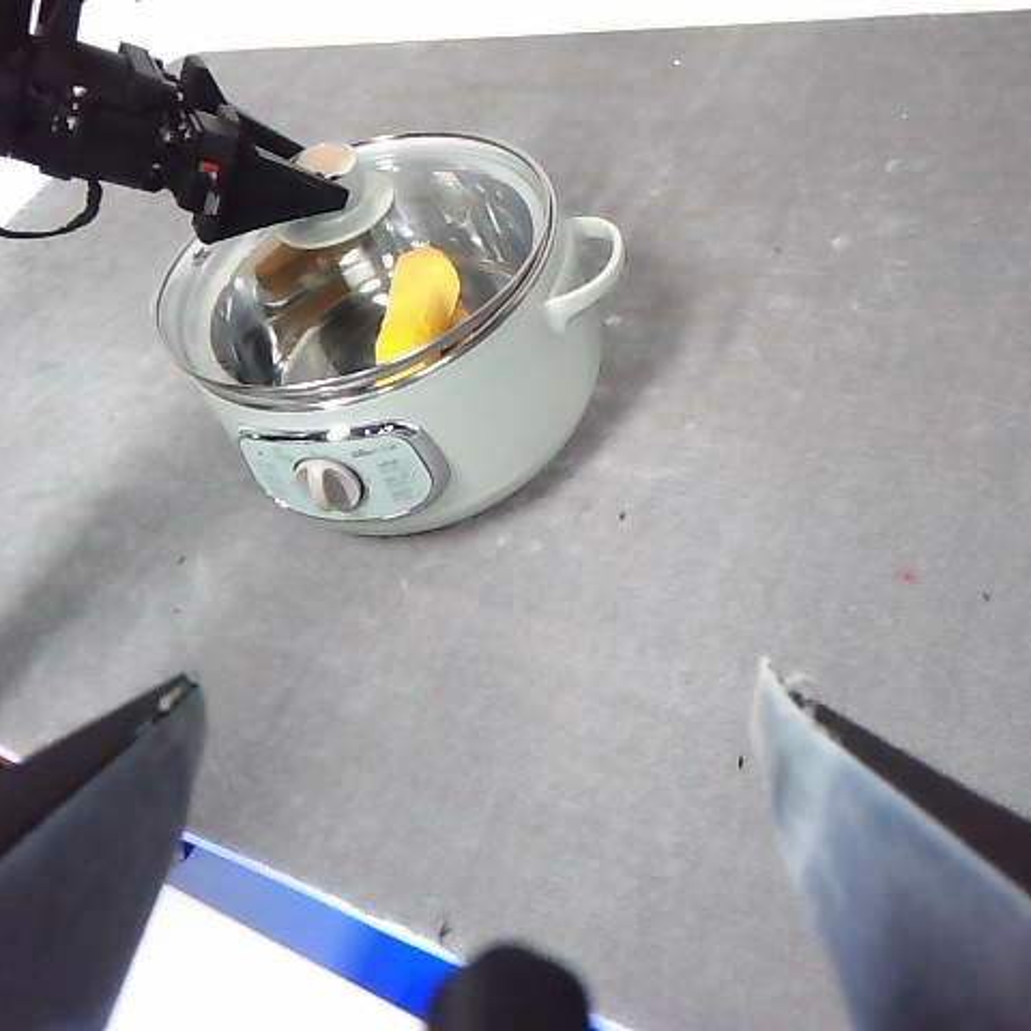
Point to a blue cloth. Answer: Not in view
Would you mind estimating how wide the pot located at (417,366) is, in centimeters? Leave out the unit. Answer: 22.6
